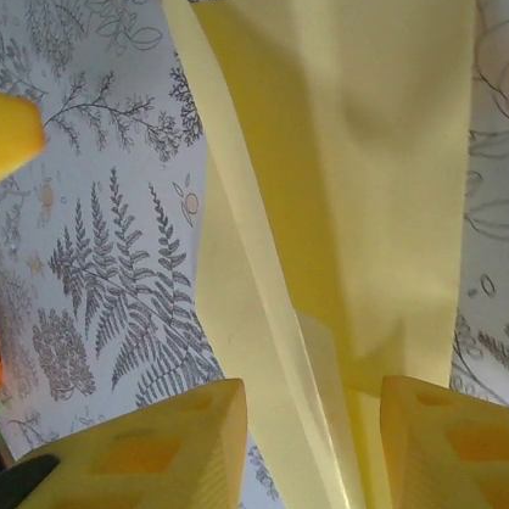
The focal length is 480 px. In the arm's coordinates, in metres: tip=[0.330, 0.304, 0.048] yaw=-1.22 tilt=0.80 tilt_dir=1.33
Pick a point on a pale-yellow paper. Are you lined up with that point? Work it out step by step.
Pale-yellow paper: pixel (330, 84)
Going straight down, the gripper lands at: (394, 359)
Error right in the image ≈ -0.012 m
Error up in the image ≈ 0.067 m
Image right, in the arm's axes = (cos(yaw), sin(yaw)) = (cos(-1.22), sin(-1.22)) = (0.344, -0.939)
Image up, in the arm's axes = (-sin(yaw), cos(yaw)) = (0.939, 0.344)
Move = error right × image right + error up × image up = -0.012 × (0.344, -0.939) + 0.067 × (0.939, 0.344) = (0.059, 0.034) m
Target = tip + move = (0.330, 0.304) + (0.059, 0.034) = (0.389, 0.338) m
Length of the move = √(0.059² + 0.034²) = 0.068 m
Lined up (within 0.02 m)? 0.068 ≥ 0.02, so no
